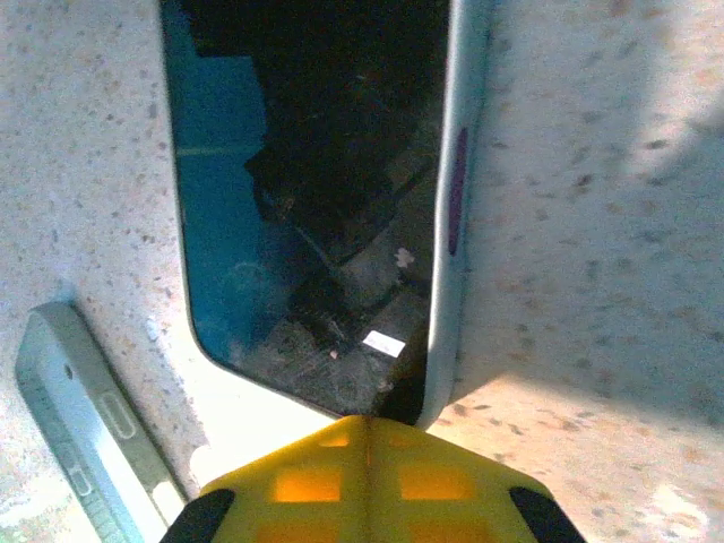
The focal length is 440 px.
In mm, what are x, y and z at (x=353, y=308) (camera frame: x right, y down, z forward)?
(-2, 7, 98)

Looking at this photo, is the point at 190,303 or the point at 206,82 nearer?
the point at 206,82

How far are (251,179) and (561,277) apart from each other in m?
0.073

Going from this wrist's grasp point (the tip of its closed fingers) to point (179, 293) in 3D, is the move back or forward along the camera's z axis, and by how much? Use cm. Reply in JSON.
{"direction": "forward", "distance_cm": 4.4}

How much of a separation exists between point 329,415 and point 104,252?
104mm

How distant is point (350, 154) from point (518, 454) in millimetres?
68

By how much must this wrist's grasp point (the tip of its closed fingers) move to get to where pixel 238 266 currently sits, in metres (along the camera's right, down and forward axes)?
(-0.035, -0.037, 0.024)

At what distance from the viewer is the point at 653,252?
0.220 feet

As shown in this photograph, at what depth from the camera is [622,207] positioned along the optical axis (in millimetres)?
68

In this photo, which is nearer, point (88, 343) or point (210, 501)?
point (210, 501)

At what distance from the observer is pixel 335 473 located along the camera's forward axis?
0.229 ft

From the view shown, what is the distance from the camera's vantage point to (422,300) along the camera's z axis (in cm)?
8.6

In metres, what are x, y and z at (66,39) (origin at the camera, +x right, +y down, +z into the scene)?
(-0.094, -0.075, 0.138)

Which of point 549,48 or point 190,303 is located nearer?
point 549,48

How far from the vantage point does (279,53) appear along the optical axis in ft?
0.305

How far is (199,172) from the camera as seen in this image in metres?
0.118

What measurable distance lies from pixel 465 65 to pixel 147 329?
0.132 meters

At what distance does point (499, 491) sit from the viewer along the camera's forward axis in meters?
0.062

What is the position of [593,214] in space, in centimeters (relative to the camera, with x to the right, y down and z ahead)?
(3.7, -1.0, 7.0)

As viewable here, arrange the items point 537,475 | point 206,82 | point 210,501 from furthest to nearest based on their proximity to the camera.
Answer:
point 206,82, point 537,475, point 210,501

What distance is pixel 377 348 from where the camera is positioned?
9.6 centimetres

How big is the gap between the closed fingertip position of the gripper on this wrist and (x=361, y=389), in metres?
0.012

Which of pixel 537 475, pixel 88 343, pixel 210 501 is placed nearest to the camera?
pixel 210 501

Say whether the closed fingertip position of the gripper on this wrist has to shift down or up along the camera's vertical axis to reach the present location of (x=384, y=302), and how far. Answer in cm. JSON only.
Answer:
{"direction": "up", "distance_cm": 2.9}

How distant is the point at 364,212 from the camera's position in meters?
0.090

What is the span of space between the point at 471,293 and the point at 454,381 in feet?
0.064

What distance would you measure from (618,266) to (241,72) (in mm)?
87
